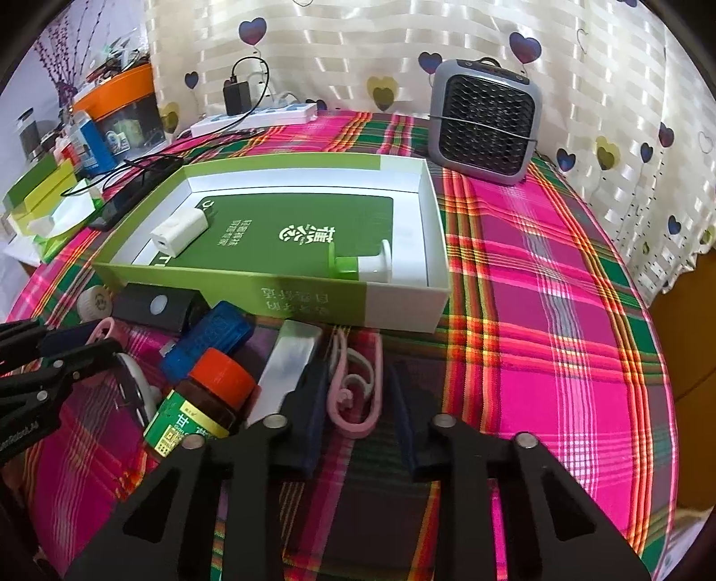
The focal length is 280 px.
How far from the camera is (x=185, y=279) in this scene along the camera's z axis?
12.7 cm

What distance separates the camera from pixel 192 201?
0.229m

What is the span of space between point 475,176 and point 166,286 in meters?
0.299

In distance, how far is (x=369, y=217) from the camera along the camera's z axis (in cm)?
20.2

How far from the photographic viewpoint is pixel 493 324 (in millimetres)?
144

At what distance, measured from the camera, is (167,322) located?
12.0cm

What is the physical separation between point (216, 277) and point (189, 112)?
60.3 cm

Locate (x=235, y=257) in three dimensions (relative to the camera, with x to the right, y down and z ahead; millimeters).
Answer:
(-83, -29, 175)

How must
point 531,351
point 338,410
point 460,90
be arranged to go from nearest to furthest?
point 338,410 → point 531,351 → point 460,90

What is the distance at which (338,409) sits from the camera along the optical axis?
0.343ft

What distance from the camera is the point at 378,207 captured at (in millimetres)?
210

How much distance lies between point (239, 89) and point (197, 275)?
457 mm

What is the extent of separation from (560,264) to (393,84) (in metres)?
0.434

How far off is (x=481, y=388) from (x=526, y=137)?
0.247 metres

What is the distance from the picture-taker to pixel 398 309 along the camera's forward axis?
0.418 ft

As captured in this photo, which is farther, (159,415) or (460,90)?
(460,90)

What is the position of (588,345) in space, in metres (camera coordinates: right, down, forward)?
(0.153, 0.030, 0.132)

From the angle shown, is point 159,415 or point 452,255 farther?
point 452,255

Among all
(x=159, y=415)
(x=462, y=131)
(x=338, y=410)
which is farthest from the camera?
(x=462, y=131)

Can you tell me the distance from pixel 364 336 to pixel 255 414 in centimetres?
6.6

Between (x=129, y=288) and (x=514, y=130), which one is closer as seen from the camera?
(x=129, y=288)

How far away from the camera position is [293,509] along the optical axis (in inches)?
3.42

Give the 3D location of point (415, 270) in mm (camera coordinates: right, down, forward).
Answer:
(37, -18, 168)
